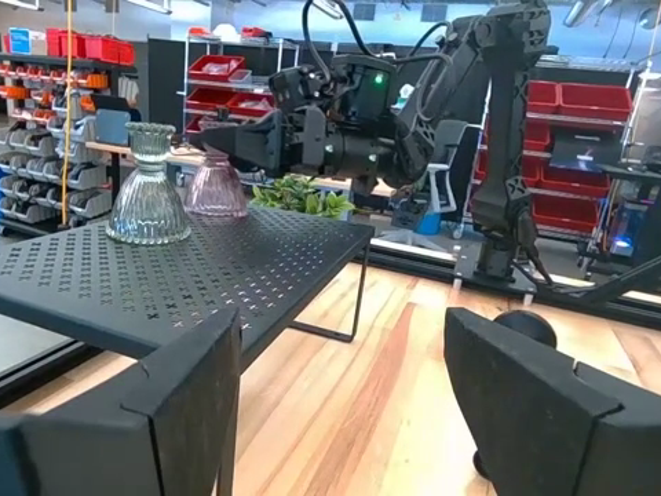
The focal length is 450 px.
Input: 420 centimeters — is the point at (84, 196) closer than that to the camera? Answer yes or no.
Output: yes
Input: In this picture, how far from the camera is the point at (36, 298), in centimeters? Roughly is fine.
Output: Roughly 24 centimeters from the viewpoint.
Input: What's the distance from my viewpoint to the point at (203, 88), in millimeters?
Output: Roughly 4885 millimeters.
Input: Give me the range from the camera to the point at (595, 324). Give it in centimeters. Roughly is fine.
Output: Close to 66 centimeters.
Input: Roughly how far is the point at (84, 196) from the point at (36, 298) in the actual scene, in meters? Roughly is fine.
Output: It comes to 2.90 meters.
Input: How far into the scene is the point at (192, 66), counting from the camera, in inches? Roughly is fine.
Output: It's about 192 inches away.
